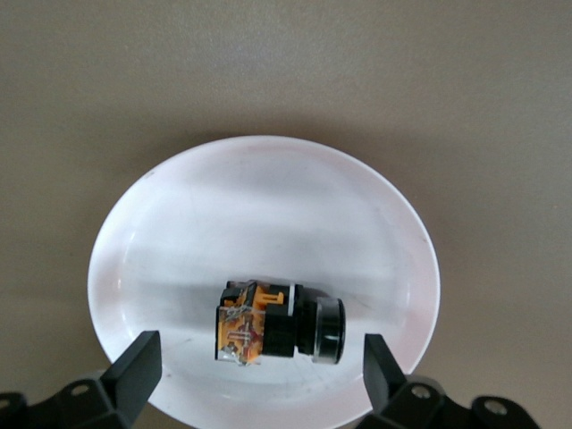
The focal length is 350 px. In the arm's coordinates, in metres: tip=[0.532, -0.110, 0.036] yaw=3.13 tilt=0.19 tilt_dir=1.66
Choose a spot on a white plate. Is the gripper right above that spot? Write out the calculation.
White plate: at (263, 207)
Going straight down, the gripper lands at: (265, 329)
Error right in the picture ≈ -0.001 m
Error up in the picture ≈ 0.055 m
Picture right, in the arm's axes = (cos(yaw), sin(yaw)) = (cos(3.13), sin(3.13)) = (-1.000, 0.012)
Picture up, in the arm's axes = (-sin(yaw), cos(yaw)) = (-0.012, -1.000)
Move = error right · picture right + error up · picture up = -0.001 · (-1.000, 0.012) + 0.055 · (-0.012, -1.000) = (0.000, -0.055) m
New position = tip + move = (0.532, -0.110) + (0.000, -0.055) = (0.532, -0.165) m
Length of the move = √(0.000² + (-0.055)²) = 0.055 m
Lined up (within 0.02 m)? 0.055 ≥ 0.02, so no
